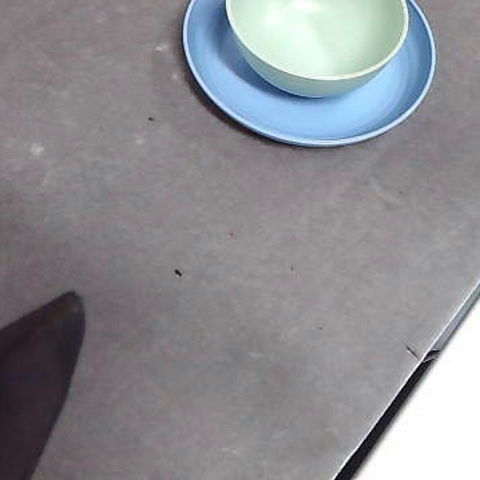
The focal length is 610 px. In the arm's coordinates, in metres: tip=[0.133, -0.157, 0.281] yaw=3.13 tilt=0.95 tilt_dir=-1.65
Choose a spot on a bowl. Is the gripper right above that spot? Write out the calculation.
Bowl: pixel (313, 18)
Where the gripper would land: (272, 476)
Error right in the image ≈ 0.024 m
Error up in the image ≈ 0.343 m
Image right, in the arm's axes = (cos(yaw), sin(yaw)) = (cos(3.13), sin(3.13)) = (-1.000, 0.012)
Image up, in the arm's axes = (-sin(yaw), cos(yaw)) = (-0.012, -1.000)
Move = error right × image right + error up × image up = 0.024 × (-1.000, 0.012) + 0.343 × (-0.012, -1.000) = (-0.028, -0.343) m
Goal = tip + move = (0.133, -0.157) + (-0.028, -0.343) = (0.105, -0.500) m
Distance to move = √((-0.028)² + (-0.343)²) = 0.344 m
Lined up (within 0.02 m)? 0.344 ≥ 0.02, so no
